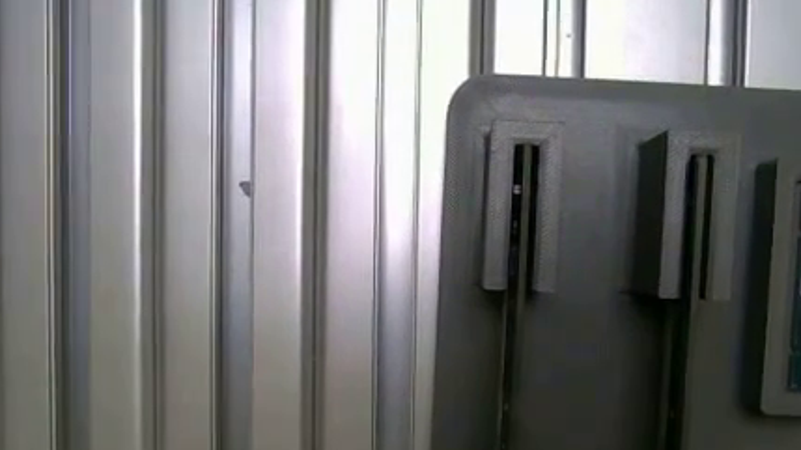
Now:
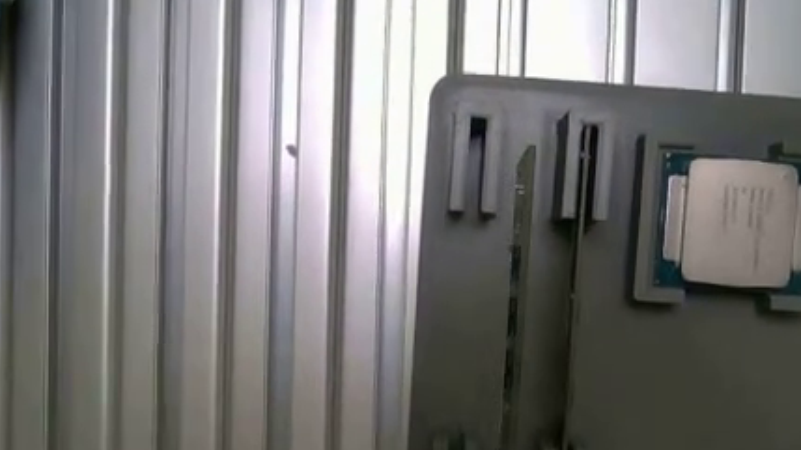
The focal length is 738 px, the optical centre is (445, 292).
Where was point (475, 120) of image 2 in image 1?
[520, 147]
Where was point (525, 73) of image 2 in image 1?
[587, 70]
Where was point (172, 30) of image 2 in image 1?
[65, 14]
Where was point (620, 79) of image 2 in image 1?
[723, 75]
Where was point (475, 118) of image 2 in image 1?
[520, 144]
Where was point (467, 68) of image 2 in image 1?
[500, 60]
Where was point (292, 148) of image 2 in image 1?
[245, 183]
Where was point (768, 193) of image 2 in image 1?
out of view
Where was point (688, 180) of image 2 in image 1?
out of view
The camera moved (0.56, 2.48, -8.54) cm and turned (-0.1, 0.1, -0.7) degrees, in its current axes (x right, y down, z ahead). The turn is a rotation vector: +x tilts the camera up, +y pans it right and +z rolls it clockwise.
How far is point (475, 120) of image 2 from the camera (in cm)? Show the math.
Match in image 1: (520, 147)
Lens distortion: small
With the camera's turn undone = (520, 147) rotated by (0.1, -0.1, 0.7) degrees = (520, 147)
Shift in x = 520 − 475 = 45 px
Pixels from centre = 520 − 445 = 75 px
Depth = (focal length × move right − pixels from centre × move ahead) / shift = (738 × 0.56 − 75 × (-8.54)) / 45 = (413.28 − (-640.5)) / 45 = 1053.78 / 45 = 23.4 cm
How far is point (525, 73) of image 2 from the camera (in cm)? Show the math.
Match in image 1: (587, 70)
Lens distortion: small
With the camera's turn undone = (587, 70) rotated by (0.1, -0.1, 0.7) degrees = (588, 70)
Shift in x = 588 − 525 = 63 px
Pixels from centre = 588 − 445 = 143 px
Depth = (focal length × move right − pixels from centre × move ahead) / shift = (738 × 0.56 − 143 × (-8.54)) / 63 = (413.28 − (-1221.22)) / 63 = 1634.5 / 63 = 25.9 cm
